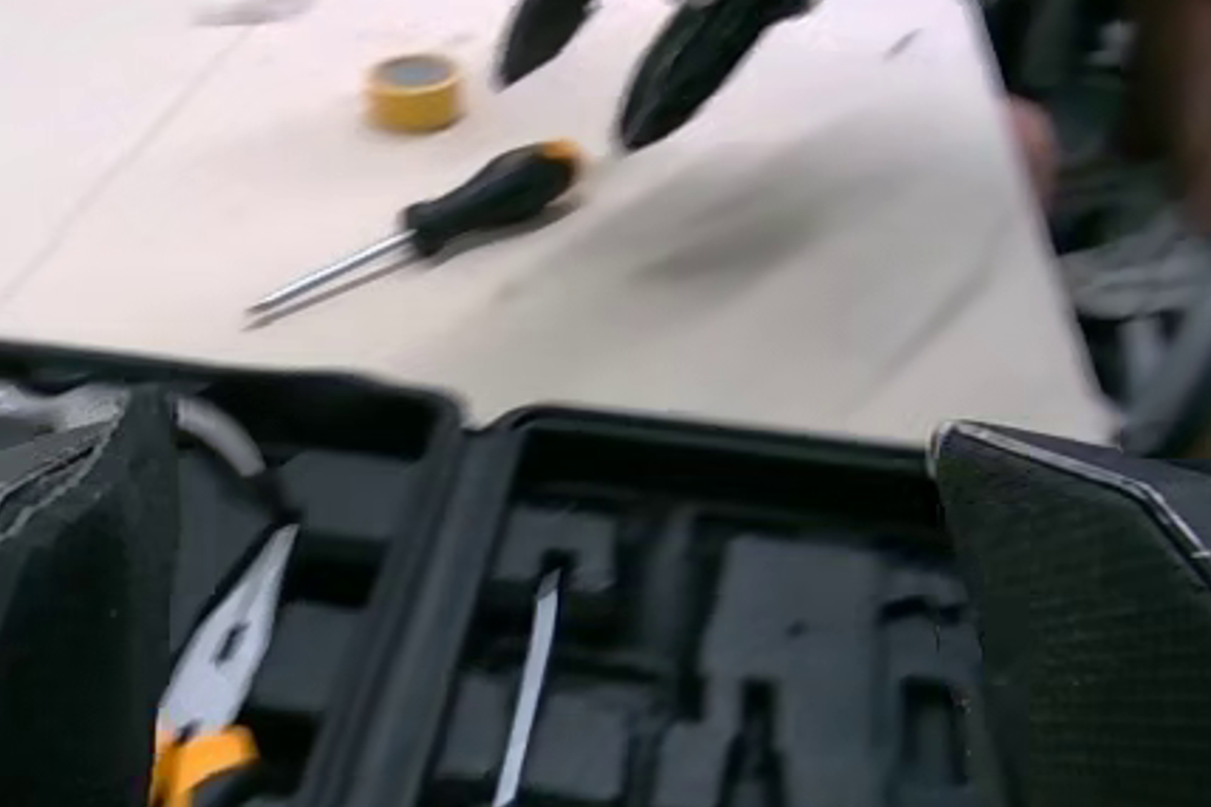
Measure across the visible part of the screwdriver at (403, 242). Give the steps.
Physical size ≈ 14.9 cm
Edge pixels: (252, 319), (581, 154)
Apparent size = √((581 − 252)² + (319 − 154)²) = 368 px
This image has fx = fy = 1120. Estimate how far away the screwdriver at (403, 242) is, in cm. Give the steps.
Depth = focal length × physical size ÷ apparent size = 1120 × 14.9 ÷ 368 = 45.3 cm
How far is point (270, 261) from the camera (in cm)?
43.9
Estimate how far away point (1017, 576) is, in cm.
8.6
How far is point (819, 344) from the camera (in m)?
0.396
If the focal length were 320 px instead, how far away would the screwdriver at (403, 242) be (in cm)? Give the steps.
Depth = focal length × physical size ÷ apparent size = 320 × 14.9 ÷ 368 = 13.0 cm
